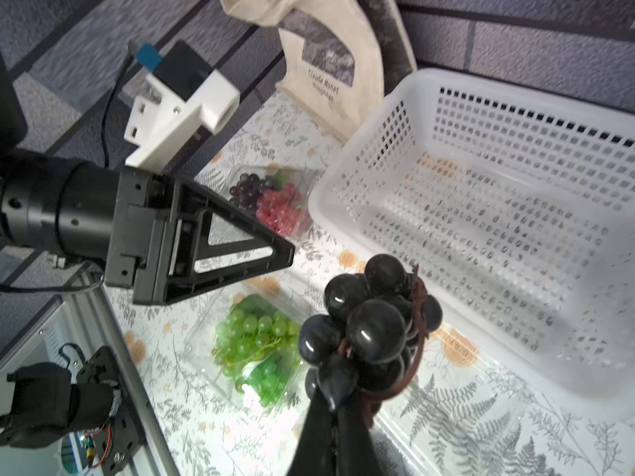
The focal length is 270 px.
What's the camera depth reading for pixel [27, 322]? Answer in cm.
Answer: approximately 59.1 centimetres
Compare the depth of pixel [447, 201] and pixel [242, 157]; which is closer to the camera?
Answer: pixel [447, 201]
Could you work out the distance between pixel [242, 157] and pixel [625, 271]? Answer in cm.
Answer: approximately 63.1 centimetres
Figure out whether pixel [310, 122] or pixel [625, 271] is nearer the camera.
Answer: pixel [625, 271]
What's the camera's distance to pixel [145, 195]? Answer in cm.
Answer: approximately 16.4 centimetres
How far is it from pixel [27, 322] over to pixel [447, 201]? Answer in cm.
Answer: approximately 85.8 centimetres
Check whether the distance from the camera to pixel [558, 123] exceeds 50 centimetres. Yes or no?
Answer: no
